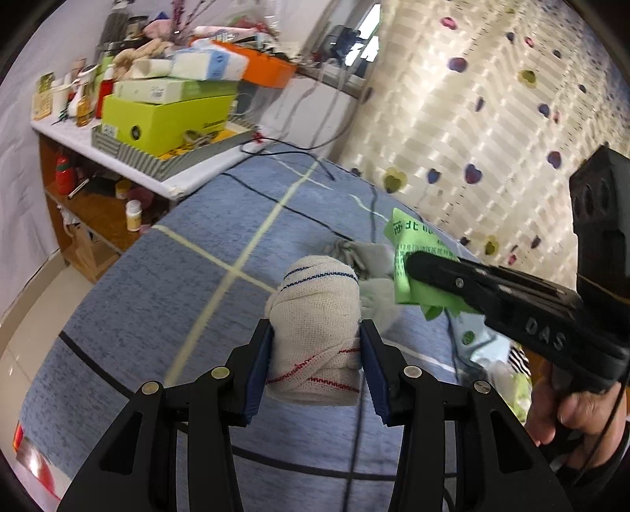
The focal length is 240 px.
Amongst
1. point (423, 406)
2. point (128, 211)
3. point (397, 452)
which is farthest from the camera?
point (128, 211)

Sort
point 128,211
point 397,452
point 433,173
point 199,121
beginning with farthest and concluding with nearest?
point 433,173, point 128,211, point 199,121, point 397,452

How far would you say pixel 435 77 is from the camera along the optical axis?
444 millimetres

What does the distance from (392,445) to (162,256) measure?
296 mm

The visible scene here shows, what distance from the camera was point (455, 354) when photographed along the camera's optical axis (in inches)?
12.15

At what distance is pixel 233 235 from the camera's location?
0.909ft

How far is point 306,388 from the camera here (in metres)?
0.089

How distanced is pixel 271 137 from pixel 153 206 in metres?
0.394

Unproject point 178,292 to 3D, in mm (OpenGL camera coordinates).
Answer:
(-123, -26, -197)

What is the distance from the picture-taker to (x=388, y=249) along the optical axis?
12.54 inches

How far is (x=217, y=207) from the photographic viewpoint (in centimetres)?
29.5

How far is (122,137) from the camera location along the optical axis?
0.261 metres

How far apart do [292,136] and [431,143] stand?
0.416 m

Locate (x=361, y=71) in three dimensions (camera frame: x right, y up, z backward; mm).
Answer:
(143, 567, -537)

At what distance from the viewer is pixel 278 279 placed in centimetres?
26.4

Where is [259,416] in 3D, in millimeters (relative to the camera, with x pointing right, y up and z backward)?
(-42, -119, -158)

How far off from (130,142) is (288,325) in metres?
0.393

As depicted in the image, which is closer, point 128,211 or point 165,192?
point 165,192

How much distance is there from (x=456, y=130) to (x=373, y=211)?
35.7 cm

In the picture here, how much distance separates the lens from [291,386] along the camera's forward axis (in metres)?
0.090

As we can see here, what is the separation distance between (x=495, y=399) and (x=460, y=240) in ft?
2.646

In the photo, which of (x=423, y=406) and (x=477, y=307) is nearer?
(x=423, y=406)

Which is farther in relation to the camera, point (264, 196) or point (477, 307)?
point (264, 196)
